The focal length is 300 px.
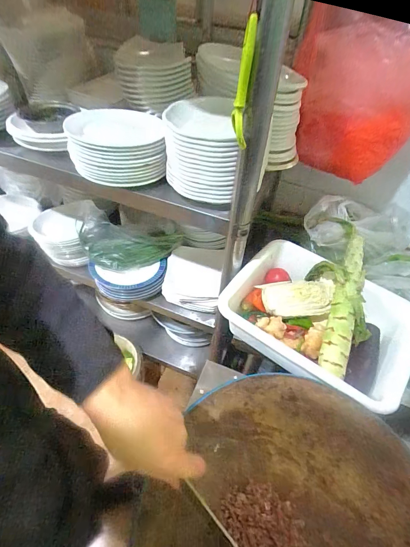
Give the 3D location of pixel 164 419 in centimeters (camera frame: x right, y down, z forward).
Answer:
(-4.5, 16.0, 32.5)

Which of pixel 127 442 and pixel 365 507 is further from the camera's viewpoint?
pixel 365 507

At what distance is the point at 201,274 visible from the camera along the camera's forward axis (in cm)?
105.3

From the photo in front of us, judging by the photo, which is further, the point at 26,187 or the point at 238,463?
the point at 26,187

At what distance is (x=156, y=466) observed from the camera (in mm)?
303

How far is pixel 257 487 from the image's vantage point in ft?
1.317

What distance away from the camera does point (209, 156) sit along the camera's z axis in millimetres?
569

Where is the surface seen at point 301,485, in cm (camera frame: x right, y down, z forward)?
(13.4, 29.3, 41.1)

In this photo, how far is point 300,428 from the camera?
1.509ft

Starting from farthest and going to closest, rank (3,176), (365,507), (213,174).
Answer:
(3,176)
(213,174)
(365,507)

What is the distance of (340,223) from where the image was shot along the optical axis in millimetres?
761

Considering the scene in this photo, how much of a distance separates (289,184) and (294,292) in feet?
1.418

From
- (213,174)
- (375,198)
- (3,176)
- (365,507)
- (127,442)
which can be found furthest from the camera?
(3,176)

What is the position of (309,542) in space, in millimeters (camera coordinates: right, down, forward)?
(130, 333, 367)

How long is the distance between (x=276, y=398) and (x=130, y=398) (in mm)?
267

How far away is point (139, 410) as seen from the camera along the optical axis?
1.040 ft

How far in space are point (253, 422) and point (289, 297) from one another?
0.306 m

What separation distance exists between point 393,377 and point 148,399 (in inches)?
20.02

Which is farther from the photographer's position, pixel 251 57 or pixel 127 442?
pixel 251 57

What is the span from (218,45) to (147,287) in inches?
25.15

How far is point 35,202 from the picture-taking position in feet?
3.750

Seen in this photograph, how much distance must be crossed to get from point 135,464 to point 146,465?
0.012m

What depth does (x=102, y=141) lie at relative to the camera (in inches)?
25.20
